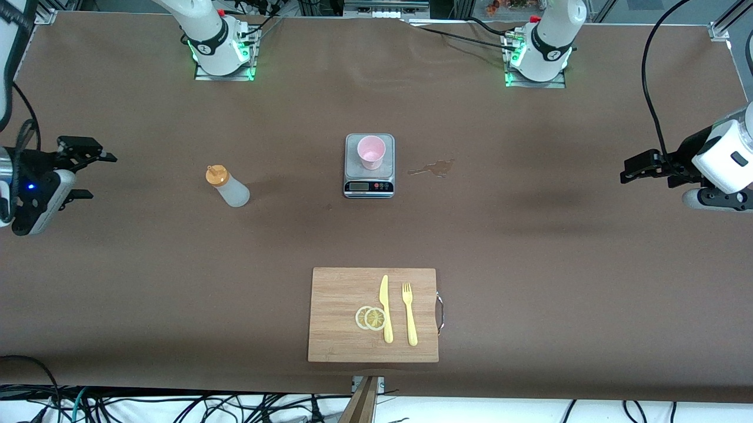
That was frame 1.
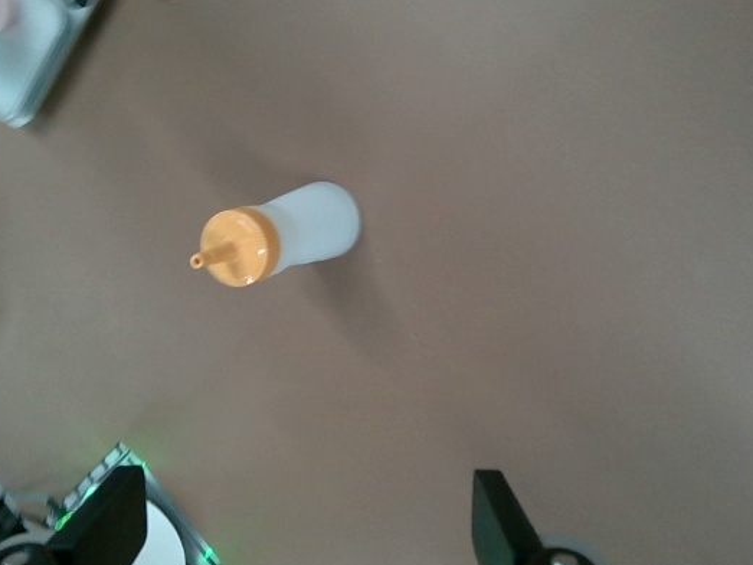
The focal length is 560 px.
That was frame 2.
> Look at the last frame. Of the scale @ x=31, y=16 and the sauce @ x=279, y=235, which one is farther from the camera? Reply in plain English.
I'd go with the scale.
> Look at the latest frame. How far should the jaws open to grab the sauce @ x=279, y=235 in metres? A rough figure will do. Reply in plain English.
It's about 0.05 meters across.
